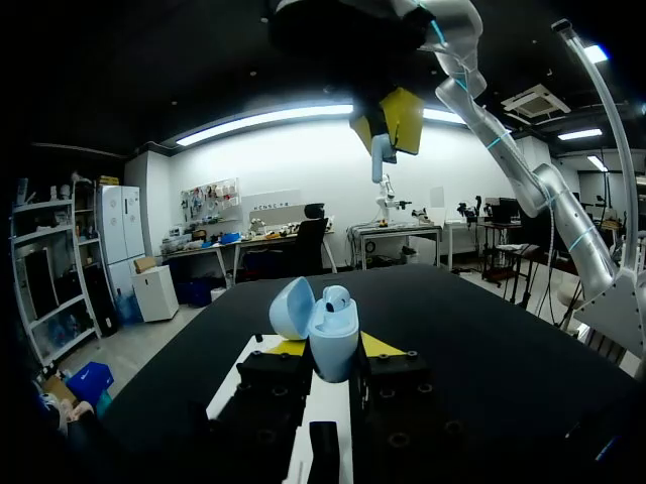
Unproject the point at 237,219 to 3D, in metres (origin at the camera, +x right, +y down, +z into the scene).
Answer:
(-1.539, -0.533, 2.993)

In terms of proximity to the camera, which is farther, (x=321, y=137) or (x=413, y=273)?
(x=321, y=137)

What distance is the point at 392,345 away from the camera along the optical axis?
0.289 meters

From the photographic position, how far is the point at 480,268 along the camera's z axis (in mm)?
2792

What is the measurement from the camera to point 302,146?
114.40 inches

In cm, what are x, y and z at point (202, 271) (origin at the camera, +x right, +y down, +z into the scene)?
(-216.1, 28.4, 290.2)

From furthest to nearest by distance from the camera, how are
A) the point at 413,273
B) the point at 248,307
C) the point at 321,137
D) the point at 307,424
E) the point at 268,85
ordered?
the point at 321,137 → the point at 268,85 → the point at 413,273 → the point at 248,307 → the point at 307,424

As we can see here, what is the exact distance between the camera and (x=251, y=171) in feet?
9.581

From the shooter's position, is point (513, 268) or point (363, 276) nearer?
point (363, 276)

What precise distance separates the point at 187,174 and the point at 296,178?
2037mm

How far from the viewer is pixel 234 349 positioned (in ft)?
0.974

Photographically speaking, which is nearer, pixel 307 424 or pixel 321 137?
pixel 307 424

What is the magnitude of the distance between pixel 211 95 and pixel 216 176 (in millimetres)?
1374

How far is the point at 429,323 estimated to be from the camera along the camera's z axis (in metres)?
0.333

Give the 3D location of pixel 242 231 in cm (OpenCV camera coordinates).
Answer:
(-145.2, -34.4, 301.8)

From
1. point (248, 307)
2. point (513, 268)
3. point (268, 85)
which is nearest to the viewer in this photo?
point (248, 307)

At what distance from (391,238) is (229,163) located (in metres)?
2.831

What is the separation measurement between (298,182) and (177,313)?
2511mm

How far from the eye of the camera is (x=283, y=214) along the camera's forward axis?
2.988m

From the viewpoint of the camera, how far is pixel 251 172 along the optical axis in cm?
292.2

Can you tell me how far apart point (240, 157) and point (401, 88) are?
11.506ft

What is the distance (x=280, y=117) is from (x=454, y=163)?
9.291 feet

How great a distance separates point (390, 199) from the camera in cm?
258.0
